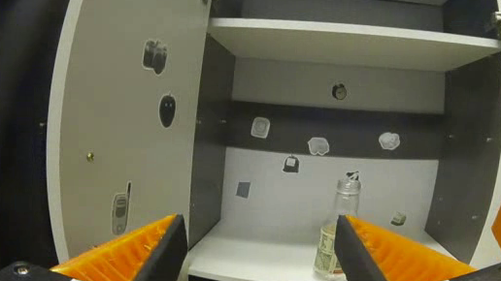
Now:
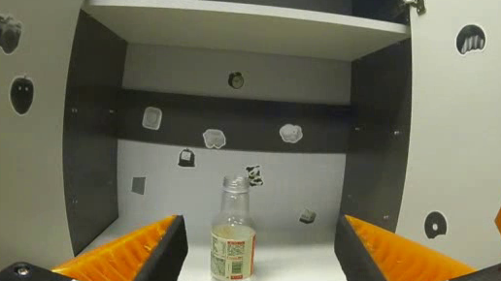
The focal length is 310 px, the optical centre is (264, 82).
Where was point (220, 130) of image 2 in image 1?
[324, 138]
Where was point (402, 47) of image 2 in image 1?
[493, 60]
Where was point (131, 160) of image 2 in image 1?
[238, 166]
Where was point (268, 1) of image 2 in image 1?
[366, 16]
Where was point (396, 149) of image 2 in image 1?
[488, 155]
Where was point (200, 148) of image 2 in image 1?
[305, 155]
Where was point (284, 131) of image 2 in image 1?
[383, 138]
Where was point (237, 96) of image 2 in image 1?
[340, 106]
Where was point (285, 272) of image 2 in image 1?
hidden
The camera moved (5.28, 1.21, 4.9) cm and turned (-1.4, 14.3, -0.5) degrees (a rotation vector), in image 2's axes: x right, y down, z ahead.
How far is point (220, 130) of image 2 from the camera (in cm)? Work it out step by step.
Match in image 1: (324, 138)
Lens distortion: too large to triangulate
Depth ≈ 60.1 cm
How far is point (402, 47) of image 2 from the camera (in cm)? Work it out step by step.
Match in image 1: (493, 60)
Lens distortion: too large to triangulate
Depth ≈ 44.5 cm
